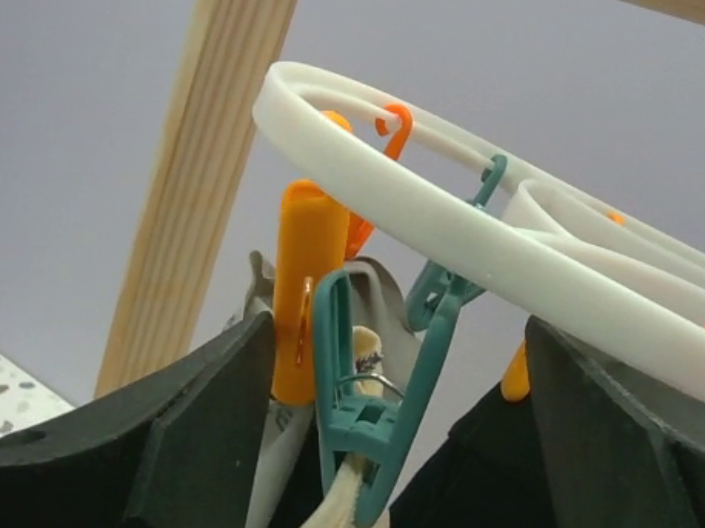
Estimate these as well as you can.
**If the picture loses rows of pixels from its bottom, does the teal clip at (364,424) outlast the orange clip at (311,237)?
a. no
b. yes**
a.

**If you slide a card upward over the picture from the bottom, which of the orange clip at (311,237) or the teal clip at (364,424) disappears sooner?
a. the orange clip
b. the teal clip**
b.

